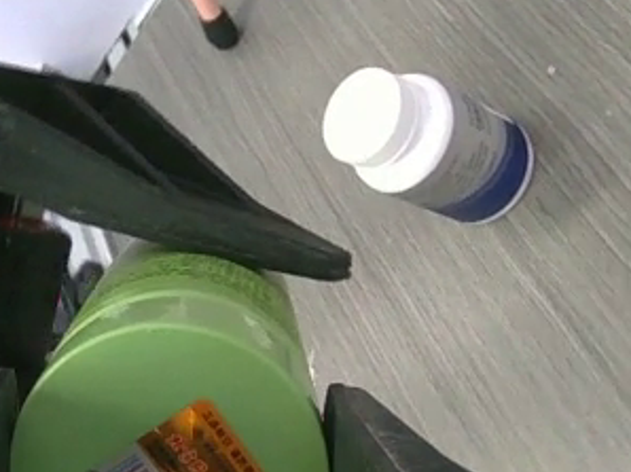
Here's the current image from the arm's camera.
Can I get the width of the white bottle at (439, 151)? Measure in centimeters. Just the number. 4.5
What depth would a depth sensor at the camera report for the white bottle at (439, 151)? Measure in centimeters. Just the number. 35.9
